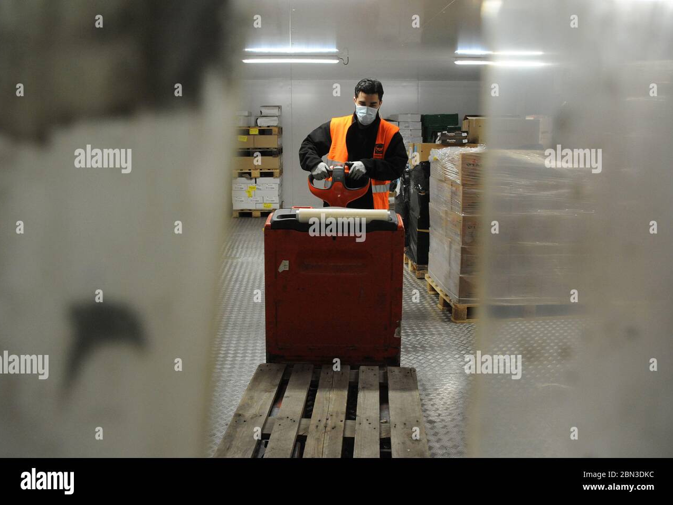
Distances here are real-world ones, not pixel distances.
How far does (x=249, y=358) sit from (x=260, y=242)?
397 cm

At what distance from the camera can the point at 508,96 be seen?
1701 mm

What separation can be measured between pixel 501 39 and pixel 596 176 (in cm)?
57

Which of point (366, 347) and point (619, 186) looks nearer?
point (619, 186)

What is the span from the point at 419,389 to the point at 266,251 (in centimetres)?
122

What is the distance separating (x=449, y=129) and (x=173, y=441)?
497 cm

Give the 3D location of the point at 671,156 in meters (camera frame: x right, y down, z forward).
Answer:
(0.94, -0.27, 1.39)

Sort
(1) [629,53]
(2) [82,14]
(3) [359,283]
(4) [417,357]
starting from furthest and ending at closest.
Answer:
(4) [417,357] → (3) [359,283] → (1) [629,53] → (2) [82,14]

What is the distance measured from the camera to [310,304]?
2.59 meters

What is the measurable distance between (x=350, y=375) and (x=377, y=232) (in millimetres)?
756

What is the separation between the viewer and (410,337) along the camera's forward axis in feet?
12.2

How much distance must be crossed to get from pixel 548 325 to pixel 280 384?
1328 millimetres

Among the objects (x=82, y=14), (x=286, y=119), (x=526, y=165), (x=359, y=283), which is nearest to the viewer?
(x=82, y=14)

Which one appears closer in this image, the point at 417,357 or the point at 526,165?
the point at 526,165

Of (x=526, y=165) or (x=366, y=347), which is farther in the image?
(x=366, y=347)

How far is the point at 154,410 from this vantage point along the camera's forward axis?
1017 millimetres

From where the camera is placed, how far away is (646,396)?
1.52 metres

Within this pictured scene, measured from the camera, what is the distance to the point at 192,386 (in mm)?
1035

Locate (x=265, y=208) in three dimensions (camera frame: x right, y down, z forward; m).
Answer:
(-1.35, -0.83, 9.37)

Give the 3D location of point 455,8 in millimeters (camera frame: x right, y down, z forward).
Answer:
(1202, -2453, 4982)

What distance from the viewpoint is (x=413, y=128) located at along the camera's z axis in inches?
409

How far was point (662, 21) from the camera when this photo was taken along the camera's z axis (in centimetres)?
131

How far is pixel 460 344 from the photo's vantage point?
3.54m
